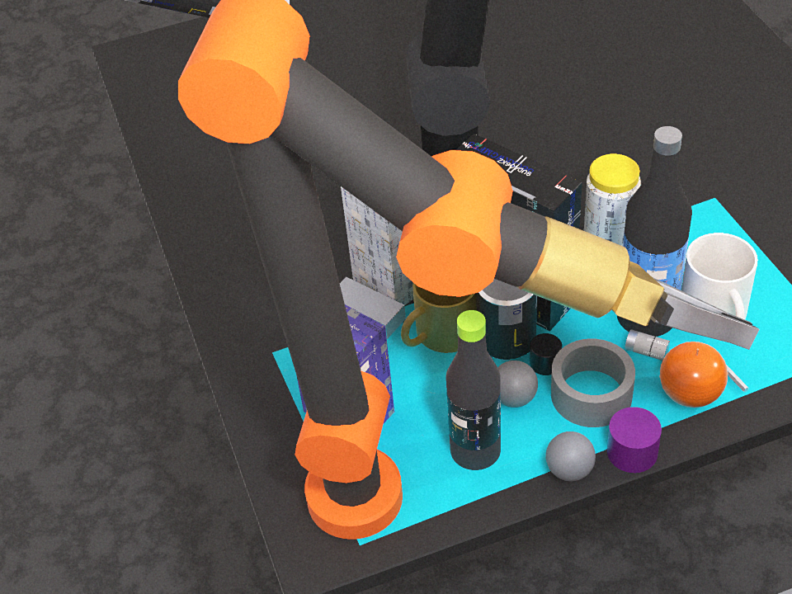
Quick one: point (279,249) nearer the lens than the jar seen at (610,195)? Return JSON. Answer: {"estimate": true}
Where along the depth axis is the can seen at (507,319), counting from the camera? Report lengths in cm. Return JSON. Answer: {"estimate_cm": 153}
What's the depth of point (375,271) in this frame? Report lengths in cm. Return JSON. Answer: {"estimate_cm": 163}
